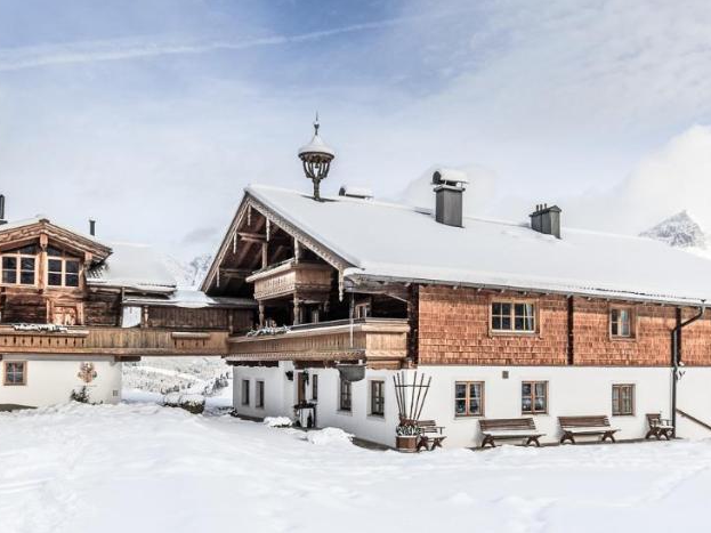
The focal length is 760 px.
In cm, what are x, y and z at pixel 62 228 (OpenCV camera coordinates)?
(-1133, -145, 2967)

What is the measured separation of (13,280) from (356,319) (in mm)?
15715

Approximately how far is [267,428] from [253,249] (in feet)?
29.1

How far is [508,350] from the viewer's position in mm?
22224

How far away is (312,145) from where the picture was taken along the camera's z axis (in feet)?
90.7

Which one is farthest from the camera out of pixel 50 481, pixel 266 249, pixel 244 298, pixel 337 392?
pixel 244 298

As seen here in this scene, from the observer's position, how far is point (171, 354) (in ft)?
94.1

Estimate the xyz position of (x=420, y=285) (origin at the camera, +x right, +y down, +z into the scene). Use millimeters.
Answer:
(1803, 539, 20954)

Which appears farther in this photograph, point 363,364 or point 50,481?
point 363,364

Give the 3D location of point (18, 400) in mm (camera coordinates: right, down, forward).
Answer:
(-12360, 4915, 28104)

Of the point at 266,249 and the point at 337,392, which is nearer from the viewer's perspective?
the point at 337,392

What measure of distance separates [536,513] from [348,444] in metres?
10.6

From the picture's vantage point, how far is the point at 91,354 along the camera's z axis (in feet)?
92.1

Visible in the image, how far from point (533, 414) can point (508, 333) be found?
101 inches

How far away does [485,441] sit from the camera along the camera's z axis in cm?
2130

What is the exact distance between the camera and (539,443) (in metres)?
22.1

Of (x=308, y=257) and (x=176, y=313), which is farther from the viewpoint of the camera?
(x=176, y=313)

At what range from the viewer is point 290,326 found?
25034 mm

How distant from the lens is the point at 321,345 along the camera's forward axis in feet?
73.1

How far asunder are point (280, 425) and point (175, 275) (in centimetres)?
1233

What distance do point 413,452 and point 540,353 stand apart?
5.61 metres

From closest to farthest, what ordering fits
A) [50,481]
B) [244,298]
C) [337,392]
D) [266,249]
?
1. [50,481]
2. [337,392]
3. [266,249]
4. [244,298]

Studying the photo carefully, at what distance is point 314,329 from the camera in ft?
75.1
